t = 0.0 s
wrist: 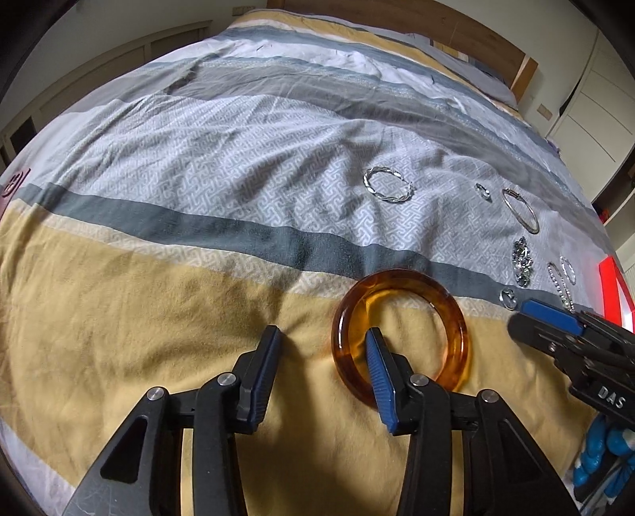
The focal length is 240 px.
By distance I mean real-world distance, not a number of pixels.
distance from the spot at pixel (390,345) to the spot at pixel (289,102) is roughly 0.255m
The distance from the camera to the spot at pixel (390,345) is 0.115m.
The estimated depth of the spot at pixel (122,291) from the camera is 0.099m.
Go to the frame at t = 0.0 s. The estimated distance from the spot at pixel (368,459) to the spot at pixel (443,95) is 0.696m.
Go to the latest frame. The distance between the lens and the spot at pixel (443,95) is 0.441m.
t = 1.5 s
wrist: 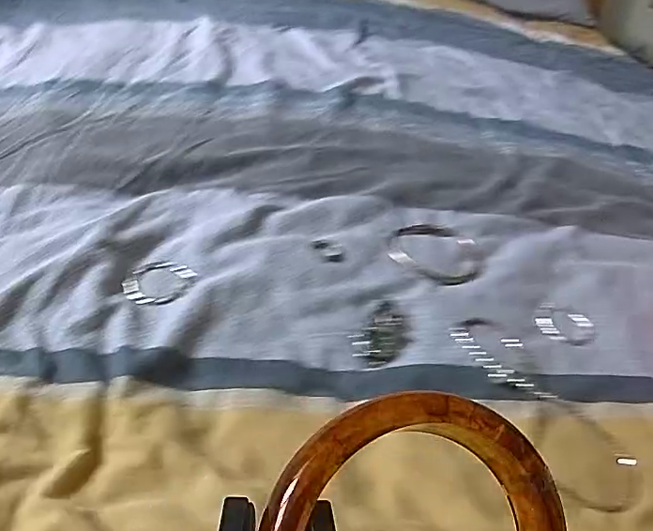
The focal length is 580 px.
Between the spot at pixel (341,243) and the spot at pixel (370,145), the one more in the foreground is the spot at pixel (341,243).
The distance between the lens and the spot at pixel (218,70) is 0.701m.
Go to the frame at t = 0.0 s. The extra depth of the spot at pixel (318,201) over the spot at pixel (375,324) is 0.031m.
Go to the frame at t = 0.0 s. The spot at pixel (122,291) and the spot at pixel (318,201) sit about 0.129m from each other.
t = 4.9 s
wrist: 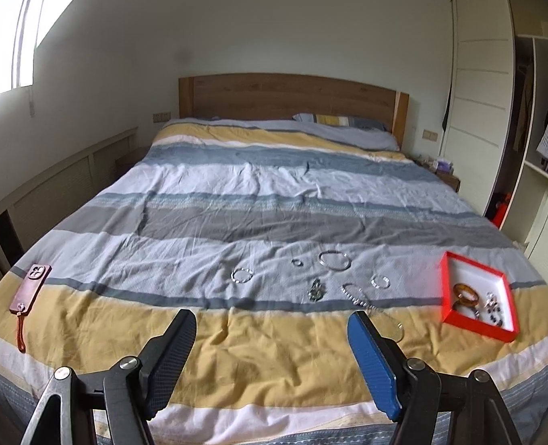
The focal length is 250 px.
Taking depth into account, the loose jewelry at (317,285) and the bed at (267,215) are 0.281m apart.
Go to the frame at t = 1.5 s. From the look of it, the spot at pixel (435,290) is 0.398m from the camera.
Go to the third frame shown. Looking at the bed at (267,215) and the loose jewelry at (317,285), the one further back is the bed.
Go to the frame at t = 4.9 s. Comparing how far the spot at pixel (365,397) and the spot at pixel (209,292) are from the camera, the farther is the spot at pixel (209,292).
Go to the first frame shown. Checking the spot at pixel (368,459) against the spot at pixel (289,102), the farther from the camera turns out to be the spot at pixel (289,102).
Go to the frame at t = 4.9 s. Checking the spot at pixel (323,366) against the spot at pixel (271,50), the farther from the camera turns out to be the spot at pixel (271,50).
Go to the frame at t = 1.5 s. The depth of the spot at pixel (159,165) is 0.485m.
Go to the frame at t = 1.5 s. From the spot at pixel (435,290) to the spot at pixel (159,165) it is 0.258m.
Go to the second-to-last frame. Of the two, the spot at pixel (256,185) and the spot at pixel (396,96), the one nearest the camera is the spot at pixel (256,185).
